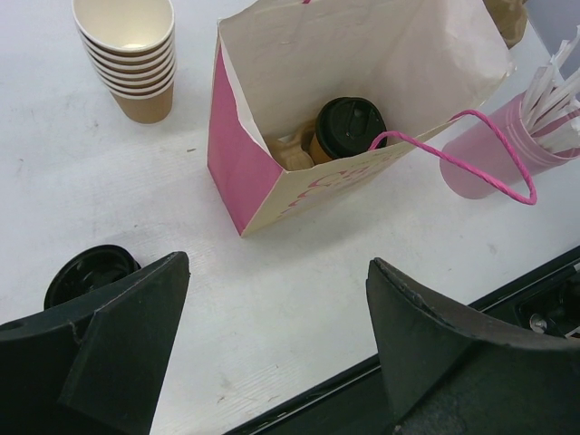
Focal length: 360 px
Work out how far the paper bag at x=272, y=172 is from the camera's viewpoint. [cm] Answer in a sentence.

From the lens, the paper bag at x=272, y=172 is about 22.8 cm away.

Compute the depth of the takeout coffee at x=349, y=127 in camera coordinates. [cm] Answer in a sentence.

In this image, the depth of the takeout coffee at x=349, y=127 is roughly 41.7 cm.

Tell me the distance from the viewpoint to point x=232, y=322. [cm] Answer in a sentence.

In this image, the depth of point x=232, y=322 is roughly 44.4 cm.

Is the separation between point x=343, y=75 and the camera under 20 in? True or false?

true

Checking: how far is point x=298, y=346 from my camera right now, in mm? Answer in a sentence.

Point x=298, y=346 is at a depth of 454 mm.

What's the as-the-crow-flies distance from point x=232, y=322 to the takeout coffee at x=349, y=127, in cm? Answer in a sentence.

The vector from point x=232, y=322 to the takeout coffee at x=349, y=127 has a length of 27.6 cm.

